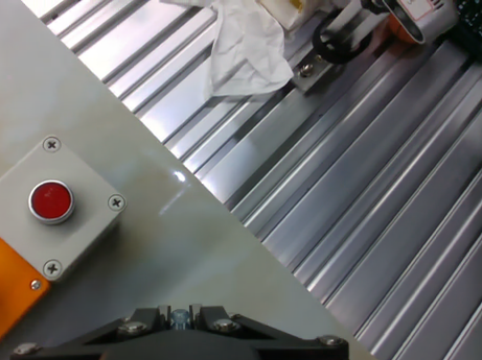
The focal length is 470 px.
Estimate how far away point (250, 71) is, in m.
0.455
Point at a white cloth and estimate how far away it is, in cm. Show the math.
Pixel: (251, 71)
Edge pixels: (212, 48), (283, 48)
Size in the image = 283 − 212 = 71 px
Real size ≈ 6.9 cm
Depth = focal length × real size / size in the image = 470 × 6.9 / 71 = 45.7 cm
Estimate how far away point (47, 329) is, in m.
0.369
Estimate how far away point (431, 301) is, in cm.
44.2
